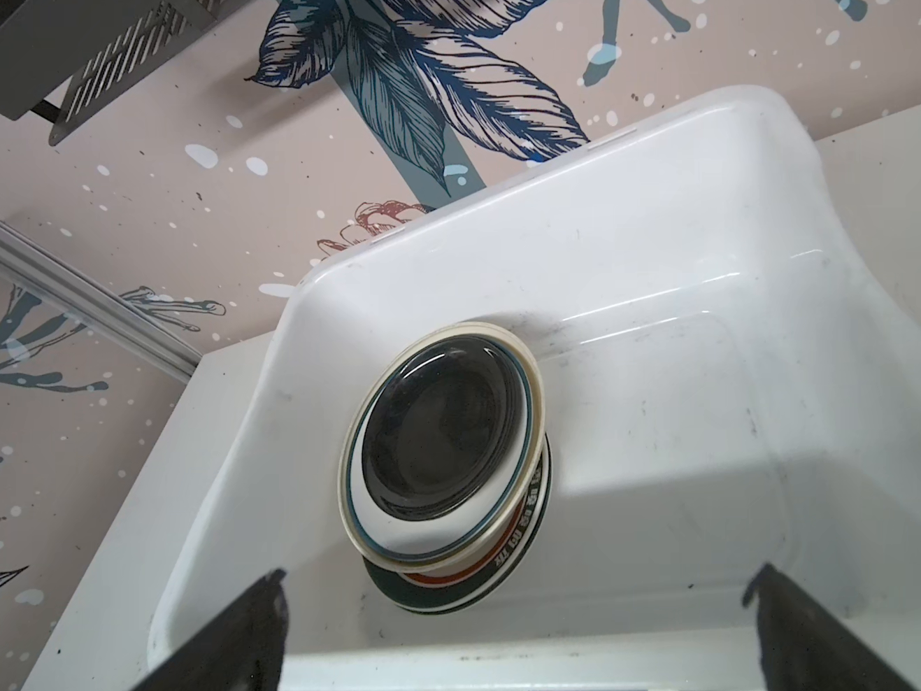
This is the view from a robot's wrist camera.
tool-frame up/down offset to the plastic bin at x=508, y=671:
down: 0.103 m
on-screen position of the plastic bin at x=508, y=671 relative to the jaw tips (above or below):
below
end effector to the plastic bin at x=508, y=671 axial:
0.043 m
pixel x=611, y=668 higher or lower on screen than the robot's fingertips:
lower
